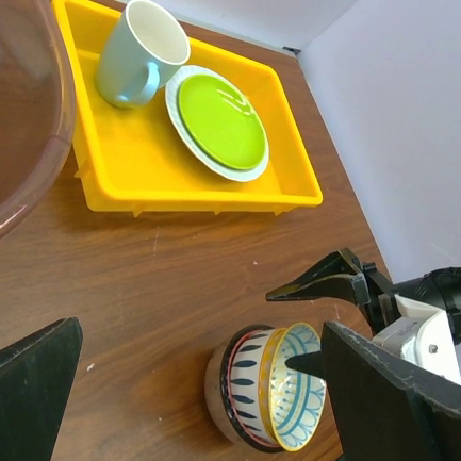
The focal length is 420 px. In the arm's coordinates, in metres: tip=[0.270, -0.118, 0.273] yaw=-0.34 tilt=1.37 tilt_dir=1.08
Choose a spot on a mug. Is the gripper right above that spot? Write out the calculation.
Mug: pixel (147, 48)
Spot straight below the gripper: (13, 407)
Gap right in the image ≈ 0.030 m
Gap up in the image ≈ 0.344 m
Image right, in the arm's axes = (cos(yaw), sin(yaw)) = (cos(-0.34), sin(-0.34)) = (0.943, -0.333)
Image up, in the arm's axes = (-sin(yaw), cos(yaw)) = (0.333, 0.943)
Move = gap right × image right + gap up × image up = 0.030 × (0.943, -0.333) + 0.344 × (0.333, 0.943) = (0.143, 0.314) m
Goal = tip + move = (0.270, -0.118) + (0.143, 0.314) = (0.413, 0.196) m
Length of the move = √(0.143² + 0.314²) = 0.345 m
Lined up (within 0.02 m)? 0.345 ≥ 0.02, so no
